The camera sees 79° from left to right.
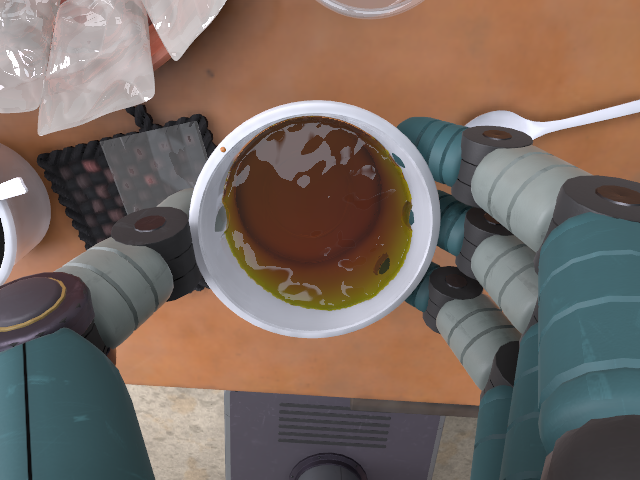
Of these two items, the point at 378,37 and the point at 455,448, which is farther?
the point at 455,448

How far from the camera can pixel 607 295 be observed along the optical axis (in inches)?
2.91

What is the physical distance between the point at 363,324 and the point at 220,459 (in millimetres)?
1409

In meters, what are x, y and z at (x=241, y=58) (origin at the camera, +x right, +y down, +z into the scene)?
(-0.051, -0.118, 0.252)

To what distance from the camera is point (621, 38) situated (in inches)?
9.71

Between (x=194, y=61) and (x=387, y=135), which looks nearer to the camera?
(x=387, y=135)

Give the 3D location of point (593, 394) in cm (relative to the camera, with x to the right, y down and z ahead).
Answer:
(4.2, 2.4, 6.0)

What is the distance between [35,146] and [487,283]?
0.303 meters

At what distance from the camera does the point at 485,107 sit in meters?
0.261

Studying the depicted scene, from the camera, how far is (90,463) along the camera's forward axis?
0.082 metres

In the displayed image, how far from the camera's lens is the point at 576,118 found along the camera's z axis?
25.3 centimetres

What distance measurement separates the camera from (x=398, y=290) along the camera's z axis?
0.645 ft

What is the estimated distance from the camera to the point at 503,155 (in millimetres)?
137

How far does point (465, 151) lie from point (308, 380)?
0.253 metres

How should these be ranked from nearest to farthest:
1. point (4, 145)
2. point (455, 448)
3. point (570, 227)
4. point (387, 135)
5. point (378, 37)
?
point (570, 227) < point (387, 135) < point (378, 37) < point (4, 145) < point (455, 448)

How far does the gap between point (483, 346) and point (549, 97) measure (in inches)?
7.50

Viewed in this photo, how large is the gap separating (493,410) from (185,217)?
142mm

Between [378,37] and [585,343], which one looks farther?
[378,37]

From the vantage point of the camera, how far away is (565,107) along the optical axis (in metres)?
0.261

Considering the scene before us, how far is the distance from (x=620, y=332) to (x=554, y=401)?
1.6 cm

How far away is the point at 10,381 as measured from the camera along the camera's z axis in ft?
0.315

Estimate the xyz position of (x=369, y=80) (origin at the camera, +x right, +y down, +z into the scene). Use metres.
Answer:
(0.033, -0.105, 0.256)

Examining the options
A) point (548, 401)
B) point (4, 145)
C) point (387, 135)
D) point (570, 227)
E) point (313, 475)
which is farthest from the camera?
point (313, 475)
